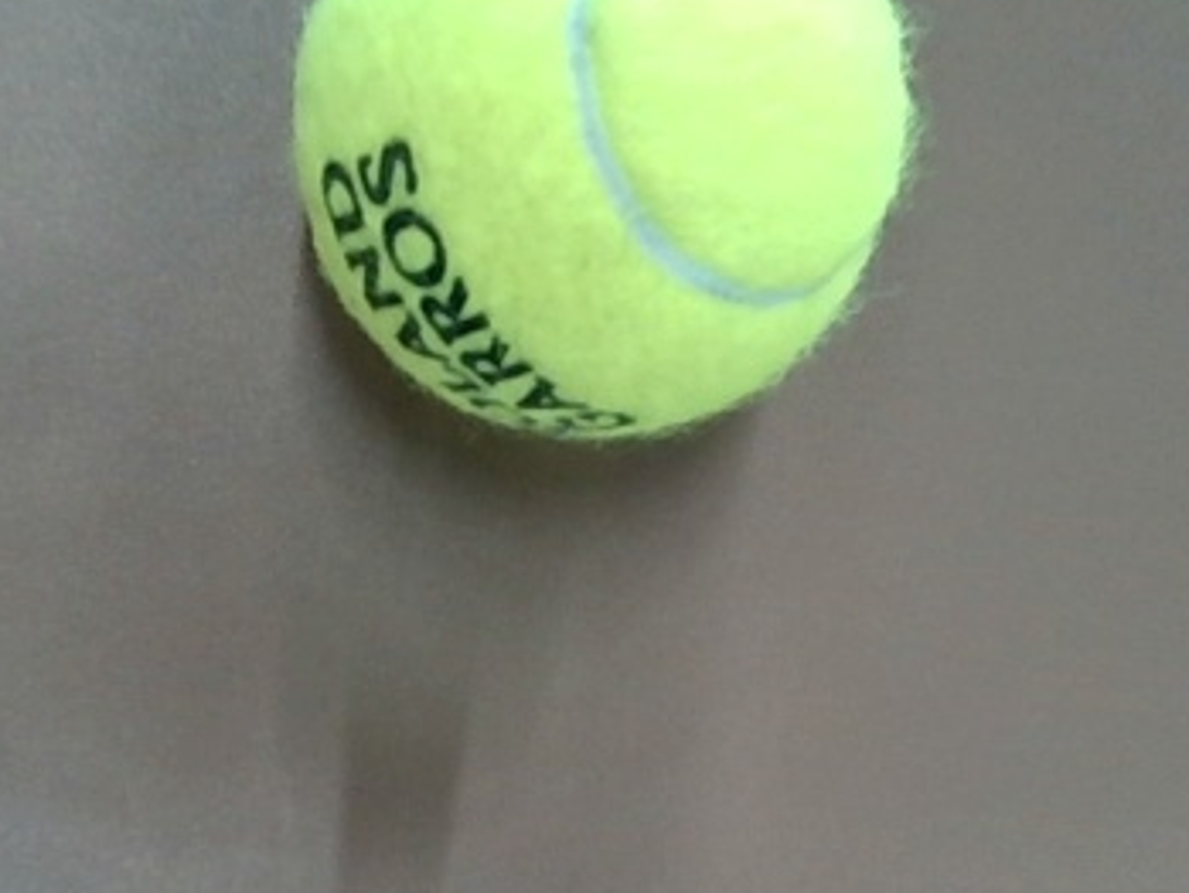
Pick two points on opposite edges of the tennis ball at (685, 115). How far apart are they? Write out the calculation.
Physical size ≈ 6.4 cm
Edges: (298, 115), (911, 115)
Size in the image = 911 − 298 = 613 px
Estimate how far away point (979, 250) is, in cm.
19.5
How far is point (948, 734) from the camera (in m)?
0.206
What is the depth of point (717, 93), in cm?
12.3
